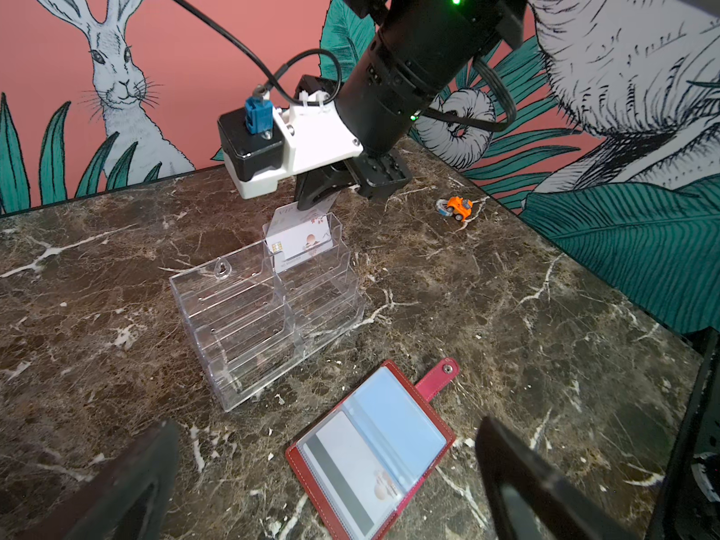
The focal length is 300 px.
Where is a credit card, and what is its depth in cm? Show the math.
Pixel: (349, 463)
Edge pixels: (327, 493), (376, 456)
Span in the image = √((376 - 327)² + (493 - 456)²) = 61 px
Actual span ≈ 5.6 cm
Depth = focal length × actual span / span in the image = 300 × 5.6 / 61 = 27.5 cm
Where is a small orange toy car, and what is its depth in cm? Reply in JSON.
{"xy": [456, 208], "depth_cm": 57.9}
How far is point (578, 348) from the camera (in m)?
0.449
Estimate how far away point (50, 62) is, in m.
0.369
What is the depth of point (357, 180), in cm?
22.2
